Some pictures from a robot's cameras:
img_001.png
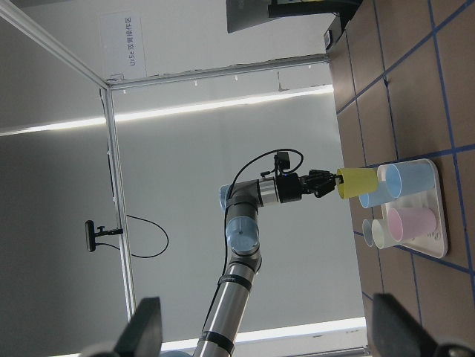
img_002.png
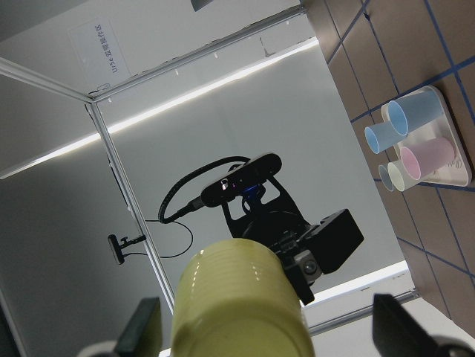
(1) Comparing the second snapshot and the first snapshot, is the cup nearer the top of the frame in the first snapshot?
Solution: no
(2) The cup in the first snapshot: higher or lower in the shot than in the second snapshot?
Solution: lower
